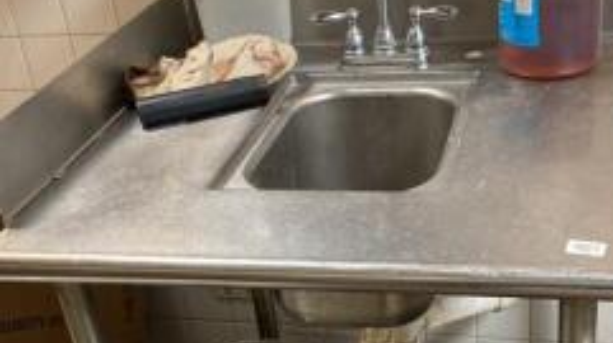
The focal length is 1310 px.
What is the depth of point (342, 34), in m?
2.287
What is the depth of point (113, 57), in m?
2.076
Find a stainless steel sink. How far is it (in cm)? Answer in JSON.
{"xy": [354, 161], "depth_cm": 224.6}
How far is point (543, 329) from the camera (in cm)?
254.8
